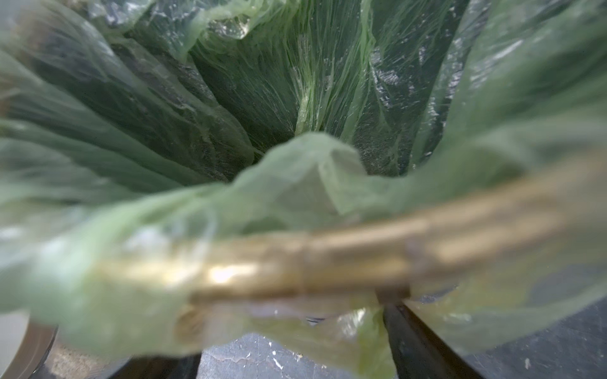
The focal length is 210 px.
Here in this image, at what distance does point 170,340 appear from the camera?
6.9 cm

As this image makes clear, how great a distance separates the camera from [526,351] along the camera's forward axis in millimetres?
209

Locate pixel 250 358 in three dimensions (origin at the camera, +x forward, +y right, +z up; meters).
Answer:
(0.242, -0.054, -0.182)

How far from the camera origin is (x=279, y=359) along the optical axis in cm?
23.7

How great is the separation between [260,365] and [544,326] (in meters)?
0.292

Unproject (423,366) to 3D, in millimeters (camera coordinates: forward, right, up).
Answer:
(70, 42, -55)

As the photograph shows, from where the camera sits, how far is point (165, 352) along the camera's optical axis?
6.5 centimetres

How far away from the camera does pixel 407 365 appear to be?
0.262 ft

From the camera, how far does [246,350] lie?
0.246 m

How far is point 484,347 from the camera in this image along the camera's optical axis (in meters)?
0.208

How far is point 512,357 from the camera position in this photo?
0.208 m

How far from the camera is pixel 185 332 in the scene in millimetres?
76

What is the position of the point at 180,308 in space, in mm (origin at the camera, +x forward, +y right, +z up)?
(74, -41, -39)
